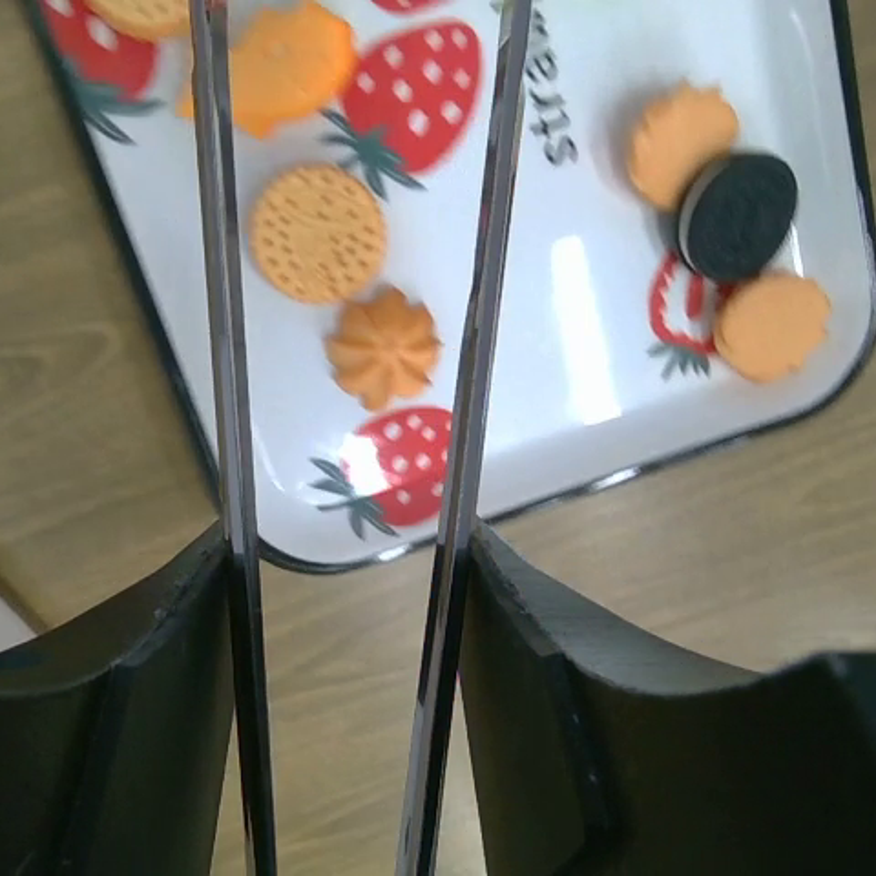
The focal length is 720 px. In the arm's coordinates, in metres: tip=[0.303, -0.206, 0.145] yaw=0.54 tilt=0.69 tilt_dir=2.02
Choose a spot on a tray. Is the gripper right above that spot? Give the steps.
Tray: pixel (608, 391)
Going straight down, the gripper lands at: (326, 424)
Gap right in the image ≈ 0.112 m
Gap up in the image ≈ 0.011 m
Image right, in the arm's axes = (cos(yaw), sin(yaw)) = (cos(0.54), sin(0.54)) = (0.858, 0.514)
Image up, in the arm's axes = (-sin(yaw), cos(yaw)) = (-0.514, 0.858)
Move = gap right × image right + gap up × image up = 0.112 × (0.858, 0.514) + 0.011 × (-0.514, 0.858) = (0.090, 0.067) m
Target = tip + move = (0.303, -0.206) + (0.090, 0.067) = (0.393, -0.139) m
Length of the move = √(0.090² + 0.067²) = 0.112 m
Lined up (within 0.02 m)? 0.112 ≥ 0.02, so no
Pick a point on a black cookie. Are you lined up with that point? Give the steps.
Black cookie: pixel (738, 210)
Going straight down, the gripper lands at: (326, 424)
Gap right in the image ≈ 0.146 m
Gap up in the image ≈ 0.078 m
Image right, in the arm's axes = (cos(yaw), sin(yaw)) = (cos(0.54), sin(0.54)) = (0.858, 0.514)
Image up, in the arm's axes = (-sin(yaw), cos(yaw)) = (-0.514, 0.858)
Move = gap right × image right + gap up × image up = 0.146 × (0.858, 0.514) + 0.078 × (-0.514, 0.858) = (0.085, 0.142) m
Target = tip + move = (0.303, -0.206) + (0.085, 0.142) = (0.388, -0.064) m
Length of the move = √(0.085² + 0.142²) = 0.165 m
Lined up (within 0.02 m)? 0.165 ≥ 0.02, so no
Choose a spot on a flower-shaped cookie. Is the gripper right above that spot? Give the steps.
Flower-shaped cookie: pixel (384, 345)
Going straight down, the gripper lands at: (326, 424)
Gap right in the image ≈ 0.021 m
Gap up in the image ≈ 0.031 m
Image right, in the arm's axes = (cos(yaw), sin(yaw)) = (cos(0.54), sin(0.54)) = (0.858, 0.514)
Image up, in the arm's axes = (-sin(yaw), cos(yaw)) = (-0.514, 0.858)
Move = gap right × image right + gap up × image up = 0.021 × (0.858, 0.514) + 0.031 × (-0.514, 0.858) = (0.002, 0.037) m
Target = tip + move = (0.303, -0.206) + (0.002, 0.037) = (0.305, -0.169) m
Length of the move = √(0.002² + 0.037²) = 0.037 m
Lined up (within 0.02 m)? 0.037 ≥ 0.02, so no
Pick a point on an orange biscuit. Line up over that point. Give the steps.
Orange biscuit: pixel (771, 327)
Going straight down, the gripper lands at: (326, 424)
Gap right in the image ≈ 0.167 m
Gap up in the image ≈ 0.037 m
Image right, in the arm's axes = (cos(yaw), sin(yaw)) = (cos(0.54), sin(0.54)) = (0.858, 0.514)
Image up, in the arm's axes = (-sin(yaw), cos(yaw)) = (-0.514, 0.858)
Move = gap right × image right + gap up × image up = 0.167 × (0.858, 0.514) + 0.037 × (-0.514, 0.858) = (0.124, 0.118) m
Target = tip + move = (0.303, -0.206) + (0.124, 0.118) = (0.427, -0.088) m
Length of the move = √(0.124² + 0.118²) = 0.171 m
Lined up before the move (within 0.02 m)? 0.171 ≥ 0.02, so no
